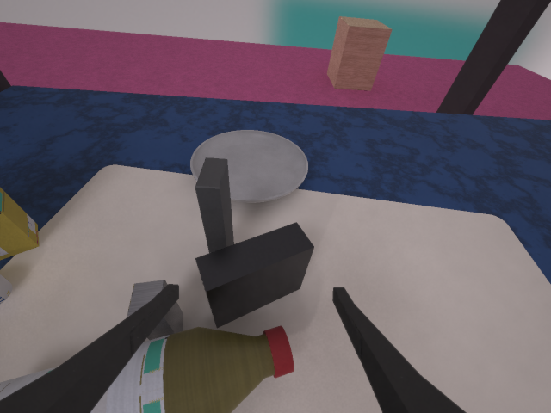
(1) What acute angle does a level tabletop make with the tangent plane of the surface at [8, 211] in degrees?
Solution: 90
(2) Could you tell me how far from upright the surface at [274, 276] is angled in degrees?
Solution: 0
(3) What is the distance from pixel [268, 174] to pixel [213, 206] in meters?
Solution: 0.188
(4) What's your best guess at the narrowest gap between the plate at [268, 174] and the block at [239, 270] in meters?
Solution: 0.081
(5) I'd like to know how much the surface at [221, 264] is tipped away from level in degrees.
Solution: 0
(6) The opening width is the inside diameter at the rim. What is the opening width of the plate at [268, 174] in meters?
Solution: 0.158
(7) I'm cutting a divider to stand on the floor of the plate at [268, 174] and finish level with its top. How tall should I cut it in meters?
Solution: 0.015
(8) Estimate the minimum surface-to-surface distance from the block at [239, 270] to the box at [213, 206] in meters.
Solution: 0.014
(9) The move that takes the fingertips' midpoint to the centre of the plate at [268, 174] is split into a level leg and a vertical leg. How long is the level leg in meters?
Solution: 0.229
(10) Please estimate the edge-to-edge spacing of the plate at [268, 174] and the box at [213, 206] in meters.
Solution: 0.054
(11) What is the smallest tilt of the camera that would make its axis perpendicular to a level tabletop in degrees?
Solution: 44
